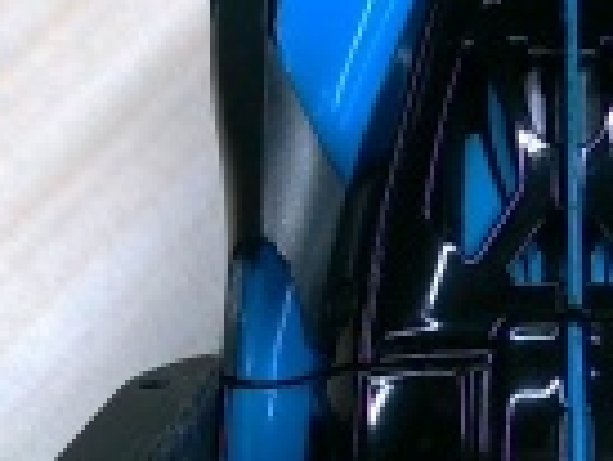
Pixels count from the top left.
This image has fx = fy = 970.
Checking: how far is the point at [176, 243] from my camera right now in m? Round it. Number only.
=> 0.14
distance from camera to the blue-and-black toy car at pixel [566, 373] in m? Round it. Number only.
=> 0.07
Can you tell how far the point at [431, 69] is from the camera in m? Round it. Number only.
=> 0.08
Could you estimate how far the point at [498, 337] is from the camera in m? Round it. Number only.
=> 0.07
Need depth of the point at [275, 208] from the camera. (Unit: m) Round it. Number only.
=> 0.08
